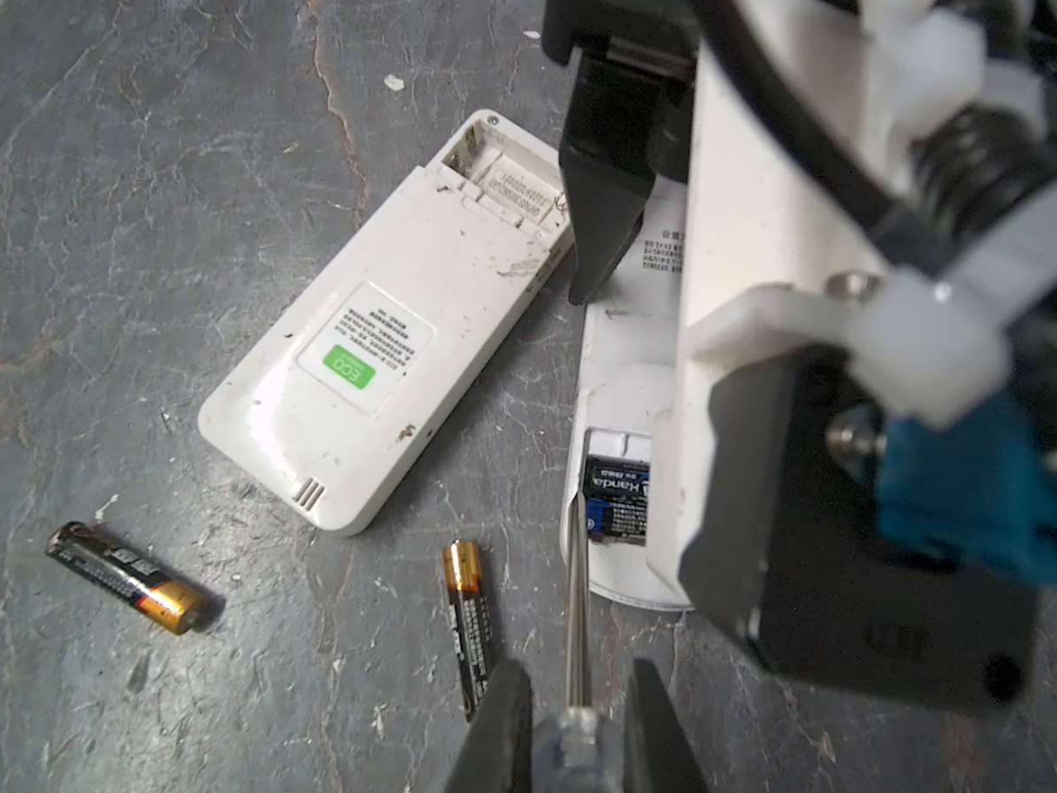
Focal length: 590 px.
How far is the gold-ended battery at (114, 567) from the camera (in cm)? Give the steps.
True size ≈ 4.5 cm
Endpoints: (56, 531), (201, 621)
Size in the image = √((201 − 56)² + (621 − 531)²) = 171 px
Depth = focal length × true size / size in the image = 590 × 4.5 / 171 = 15.5 cm
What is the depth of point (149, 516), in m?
0.170
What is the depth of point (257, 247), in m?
0.200
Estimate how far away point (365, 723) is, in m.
0.157
